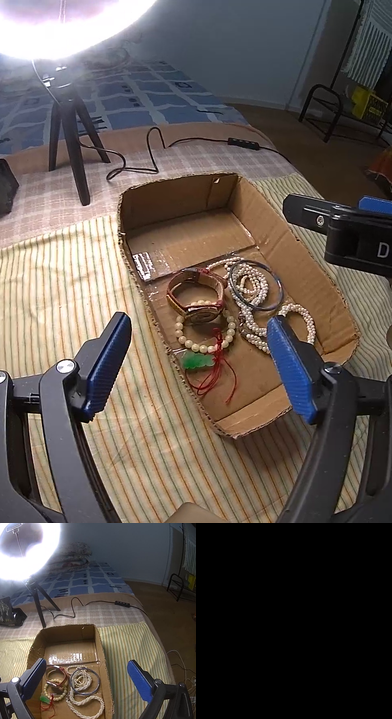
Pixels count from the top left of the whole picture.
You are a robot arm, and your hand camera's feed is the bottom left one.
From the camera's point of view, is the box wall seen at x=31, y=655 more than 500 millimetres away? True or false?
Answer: False
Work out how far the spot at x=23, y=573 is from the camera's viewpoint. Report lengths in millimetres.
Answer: Roughly 240 millimetres
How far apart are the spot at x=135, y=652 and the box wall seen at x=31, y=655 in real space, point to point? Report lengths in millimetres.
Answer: Roughly 285 millimetres
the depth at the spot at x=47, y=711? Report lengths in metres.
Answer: Roughly 0.141 metres
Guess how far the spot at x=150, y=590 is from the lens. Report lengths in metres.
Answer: Roughly 1.404 metres
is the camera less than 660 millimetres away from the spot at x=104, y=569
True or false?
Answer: False
